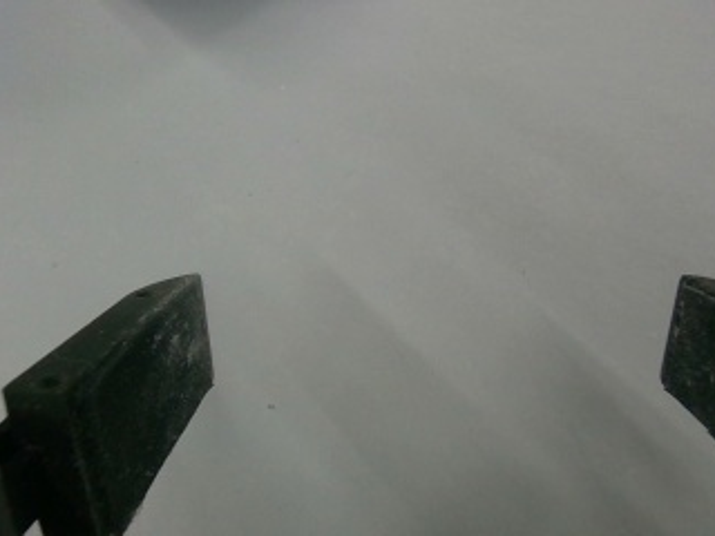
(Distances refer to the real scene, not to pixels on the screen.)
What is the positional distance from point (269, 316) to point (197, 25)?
122 millimetres

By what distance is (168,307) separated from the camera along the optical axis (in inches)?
3.24

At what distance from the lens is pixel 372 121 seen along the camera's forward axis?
153 millimetres

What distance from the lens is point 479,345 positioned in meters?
0.118

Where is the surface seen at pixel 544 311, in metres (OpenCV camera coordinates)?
(0.047, 0.011, 0.119)

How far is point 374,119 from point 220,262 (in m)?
0.064

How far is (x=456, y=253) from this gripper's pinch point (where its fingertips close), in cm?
2.3

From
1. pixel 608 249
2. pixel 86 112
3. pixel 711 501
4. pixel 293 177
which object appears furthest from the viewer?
pixel 86 112

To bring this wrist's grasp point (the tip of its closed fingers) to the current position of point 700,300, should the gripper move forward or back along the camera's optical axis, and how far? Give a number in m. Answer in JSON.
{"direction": "back", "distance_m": 0.034}

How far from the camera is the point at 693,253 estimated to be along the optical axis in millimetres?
119

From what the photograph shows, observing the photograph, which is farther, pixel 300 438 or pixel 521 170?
pixel 521 170

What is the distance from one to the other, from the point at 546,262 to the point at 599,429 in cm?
4.3

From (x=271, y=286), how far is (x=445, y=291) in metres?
0.047

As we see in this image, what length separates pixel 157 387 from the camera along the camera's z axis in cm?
7.8

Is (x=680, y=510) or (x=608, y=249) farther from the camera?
(x=608, y=249)

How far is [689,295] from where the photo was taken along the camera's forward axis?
0.080m

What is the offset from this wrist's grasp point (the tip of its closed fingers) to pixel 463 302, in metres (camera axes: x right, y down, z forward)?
(0.009, 0.002, 0.012)

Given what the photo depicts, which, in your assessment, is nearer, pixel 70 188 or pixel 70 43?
pixel 70 188

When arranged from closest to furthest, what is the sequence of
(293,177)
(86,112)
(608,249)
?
1. (608,249)
2. (293,177)
3. (86,112)

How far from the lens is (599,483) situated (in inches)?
3.99

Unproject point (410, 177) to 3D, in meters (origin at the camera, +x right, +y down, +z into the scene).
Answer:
(0.016, -0.027, 0.142)

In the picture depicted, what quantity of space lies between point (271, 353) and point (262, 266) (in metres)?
0.025

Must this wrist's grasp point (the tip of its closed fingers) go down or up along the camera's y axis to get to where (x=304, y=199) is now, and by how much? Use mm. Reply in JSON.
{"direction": "up", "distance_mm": 26}

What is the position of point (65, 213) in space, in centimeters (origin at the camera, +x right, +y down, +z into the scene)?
(-8.9, -1.7, 15.6)

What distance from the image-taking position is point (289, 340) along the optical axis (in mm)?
127

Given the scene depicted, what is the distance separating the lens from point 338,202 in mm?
142

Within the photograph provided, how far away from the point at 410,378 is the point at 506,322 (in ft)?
0.091
